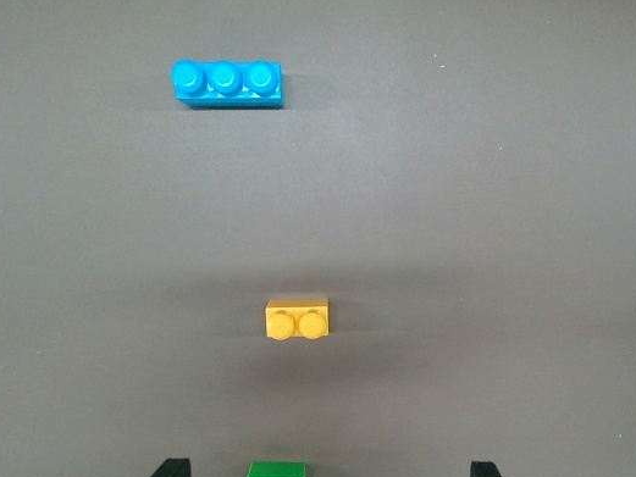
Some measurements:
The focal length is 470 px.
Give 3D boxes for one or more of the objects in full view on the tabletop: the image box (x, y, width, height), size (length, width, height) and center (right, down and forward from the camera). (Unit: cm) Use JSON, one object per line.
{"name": "blue toy brick", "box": [171, 60, 112, 47], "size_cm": [9.3, 3.6, 5.1], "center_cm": [-7.8, -13.9, 46.4]}
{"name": "yellow toy brick", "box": [266, 299, 62, 41], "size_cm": [5.8, 3.2, 5.1], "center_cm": [-2.0, 8.0, 48.8]}

